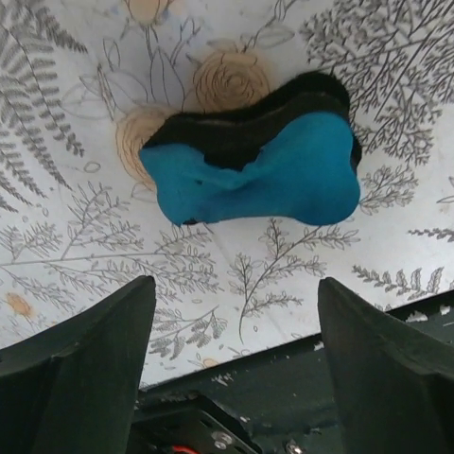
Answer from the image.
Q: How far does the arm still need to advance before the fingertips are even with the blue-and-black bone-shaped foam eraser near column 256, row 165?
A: I'd say 1.3 cm.
